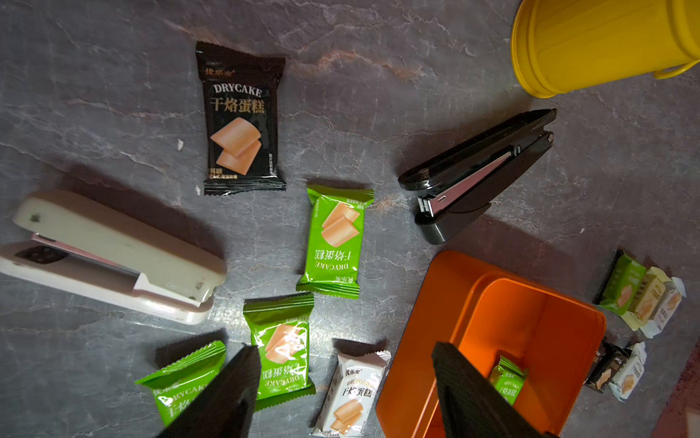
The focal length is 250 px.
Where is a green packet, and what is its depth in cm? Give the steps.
Pixel: (336, 230)
Edge pixels: (329, 294), (341, 189)
Size in the image = sqrt((341 - 329)^2 + (294 - 189)^2) = 106 px
Physical size: about 7.9 cm
Depth = focal length * physical size / size in the image = 250 * 7.9 / 106 = 18.6 cm
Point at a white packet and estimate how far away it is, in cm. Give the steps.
Pixel: (358, 375)
Edge pixels: (329, 386), (373, 400)
Size in the image = sqrt((373 - 329)^2 + (400 - 386)^2) = 46 px
Physical size: about 4.4 cm
Depth = focal length * physical size / size in the image = 250 * 4.4 / 46 = 23.9 cm
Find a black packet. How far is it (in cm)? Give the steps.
Pixel: (239, 76)
Edge pixels: (206, 118), (277, 117)
Size in the image = sqrt((277 - 206)^2 + (118 - 117)^2) = 71 px
Physical size: about 4.2 cm
Depth = focal length * physical size / size in the image = 250 * 4.2 / 71 = 14.8 cm
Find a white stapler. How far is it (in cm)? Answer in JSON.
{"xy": [93, 253], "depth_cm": 13.3}
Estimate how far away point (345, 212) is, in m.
0.187
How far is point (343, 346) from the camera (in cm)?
22.6
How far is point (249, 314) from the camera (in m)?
0.185
